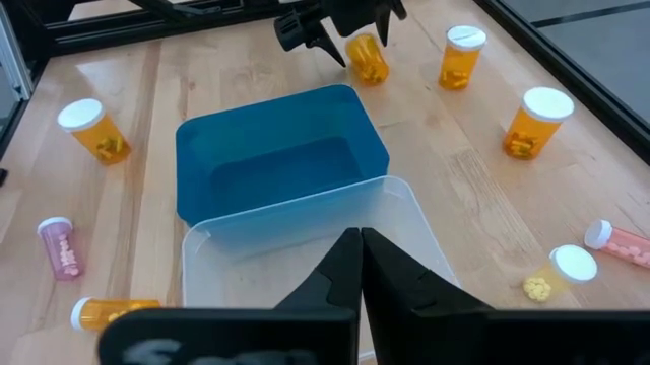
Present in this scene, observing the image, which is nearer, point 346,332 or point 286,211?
point 346,332

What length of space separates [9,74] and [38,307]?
0.38 metres

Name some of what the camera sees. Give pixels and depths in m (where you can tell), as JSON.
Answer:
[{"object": "blue rectangular plastic bin", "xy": [279, 161], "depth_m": 0.378}, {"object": "clear plastic bin", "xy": [407, 219]}]

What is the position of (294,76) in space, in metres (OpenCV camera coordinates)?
(-0.046, -0.154, 0.470)

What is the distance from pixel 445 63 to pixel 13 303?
1.722 feet

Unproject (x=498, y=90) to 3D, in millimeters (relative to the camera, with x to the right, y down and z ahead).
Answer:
(224, -122, 426)

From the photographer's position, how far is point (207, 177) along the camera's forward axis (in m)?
0.37

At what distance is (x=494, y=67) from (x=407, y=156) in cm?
21.0

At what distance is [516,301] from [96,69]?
25.15 inches

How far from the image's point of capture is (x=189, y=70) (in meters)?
0.49

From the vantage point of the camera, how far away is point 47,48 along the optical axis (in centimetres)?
52.8

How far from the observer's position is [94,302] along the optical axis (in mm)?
274

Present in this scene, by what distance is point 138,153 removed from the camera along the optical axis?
401 mm

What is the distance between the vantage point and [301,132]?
37.5 centimetres

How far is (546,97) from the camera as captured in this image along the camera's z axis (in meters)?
0.32

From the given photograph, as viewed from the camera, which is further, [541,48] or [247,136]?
[541,48]

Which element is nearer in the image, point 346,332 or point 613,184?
point 346,332

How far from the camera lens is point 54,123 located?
44.3 centimetres
